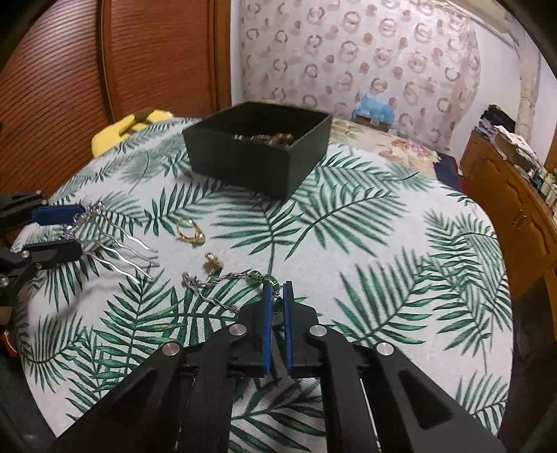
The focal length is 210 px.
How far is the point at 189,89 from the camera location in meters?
0.940

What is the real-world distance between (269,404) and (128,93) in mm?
1105

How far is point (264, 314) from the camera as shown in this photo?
0.296 feet

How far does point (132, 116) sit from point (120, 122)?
50 mm

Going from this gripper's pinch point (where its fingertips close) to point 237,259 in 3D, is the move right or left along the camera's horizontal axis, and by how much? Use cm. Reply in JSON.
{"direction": "left", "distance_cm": 3.1}

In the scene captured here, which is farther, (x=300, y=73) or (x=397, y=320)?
(x=300, y=73)

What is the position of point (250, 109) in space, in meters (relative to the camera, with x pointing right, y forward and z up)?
(-0.039, 0.267, 0.178)

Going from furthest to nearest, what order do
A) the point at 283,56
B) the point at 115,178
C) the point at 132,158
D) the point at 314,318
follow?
1. the point at 283,56
2. the point at 132,158
3. the point at 115,178
4. the point at 314,318

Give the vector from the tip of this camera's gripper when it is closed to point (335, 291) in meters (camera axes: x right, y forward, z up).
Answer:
(0.038, 0.011, -0.002)

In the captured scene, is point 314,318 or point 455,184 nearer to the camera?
point 314,318

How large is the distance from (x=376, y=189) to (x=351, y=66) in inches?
76.11

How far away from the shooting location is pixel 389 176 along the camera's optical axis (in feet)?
0.779

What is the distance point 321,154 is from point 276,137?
0.195 feet

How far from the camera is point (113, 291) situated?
0.428ft

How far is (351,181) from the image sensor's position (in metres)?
0.227

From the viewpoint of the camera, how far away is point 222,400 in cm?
4.6

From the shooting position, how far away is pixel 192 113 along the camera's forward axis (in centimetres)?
105.4

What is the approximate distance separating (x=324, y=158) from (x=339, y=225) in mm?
119

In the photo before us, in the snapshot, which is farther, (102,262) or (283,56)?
(283,56)

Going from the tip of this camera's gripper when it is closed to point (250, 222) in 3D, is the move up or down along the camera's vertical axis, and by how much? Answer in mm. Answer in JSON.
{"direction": "up", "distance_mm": 47}

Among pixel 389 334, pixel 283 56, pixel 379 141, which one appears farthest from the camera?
pixel 283 56

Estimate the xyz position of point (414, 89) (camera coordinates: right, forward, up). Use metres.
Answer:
(1.198, 1.261, 1.271)

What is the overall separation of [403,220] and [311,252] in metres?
0.108

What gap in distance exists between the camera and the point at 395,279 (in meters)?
0.145

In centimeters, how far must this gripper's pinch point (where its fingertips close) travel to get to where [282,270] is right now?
2.5

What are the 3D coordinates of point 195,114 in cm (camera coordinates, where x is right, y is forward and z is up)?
(-50.0, 108.1, 72.6)

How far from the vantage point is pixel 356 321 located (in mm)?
126
